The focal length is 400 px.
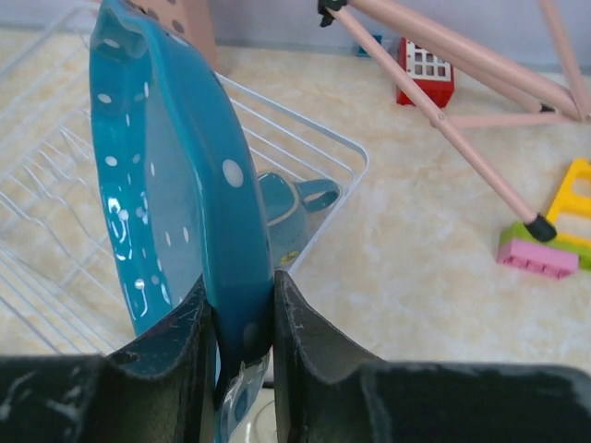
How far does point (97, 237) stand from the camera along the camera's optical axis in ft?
1.513

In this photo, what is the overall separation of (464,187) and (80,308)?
1.540 feet

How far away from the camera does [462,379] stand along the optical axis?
0.035 meters

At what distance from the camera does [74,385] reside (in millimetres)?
31

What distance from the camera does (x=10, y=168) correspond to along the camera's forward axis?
19.57 inches

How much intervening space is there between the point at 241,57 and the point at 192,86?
50.5 centimetres

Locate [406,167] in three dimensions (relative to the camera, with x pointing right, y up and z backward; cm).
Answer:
(13.6, 6.7, -50.7)

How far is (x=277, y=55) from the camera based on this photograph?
1.899 feet

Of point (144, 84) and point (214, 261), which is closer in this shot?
point (214, 261)

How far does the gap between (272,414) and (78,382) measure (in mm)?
400

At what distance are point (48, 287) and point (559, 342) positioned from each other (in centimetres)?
55.6

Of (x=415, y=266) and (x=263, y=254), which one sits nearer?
(x=263, y=254)

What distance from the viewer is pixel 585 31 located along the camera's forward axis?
1.742ft

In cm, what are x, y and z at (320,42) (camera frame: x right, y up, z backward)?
(3.6, 26.0, -58.6)

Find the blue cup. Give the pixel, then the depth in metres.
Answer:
(295, 210), 0.340 metres

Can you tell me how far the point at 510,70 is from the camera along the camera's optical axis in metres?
0.400

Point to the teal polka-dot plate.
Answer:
(173,176)

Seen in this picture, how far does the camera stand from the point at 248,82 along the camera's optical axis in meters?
0.559

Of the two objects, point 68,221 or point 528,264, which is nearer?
point 528,264
